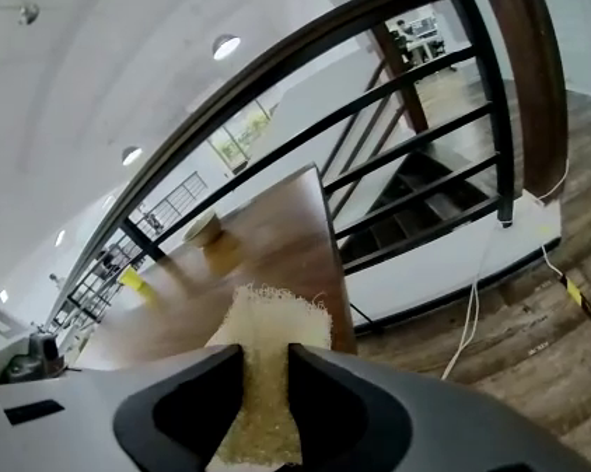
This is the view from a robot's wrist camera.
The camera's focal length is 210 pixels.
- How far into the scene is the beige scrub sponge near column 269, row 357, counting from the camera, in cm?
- It's about 10.0 cm away.
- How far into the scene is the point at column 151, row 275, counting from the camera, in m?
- Close to 0.628 m.
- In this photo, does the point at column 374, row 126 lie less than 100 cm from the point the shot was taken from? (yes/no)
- No
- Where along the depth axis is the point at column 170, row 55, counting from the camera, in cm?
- Maybe 305.1 cm.
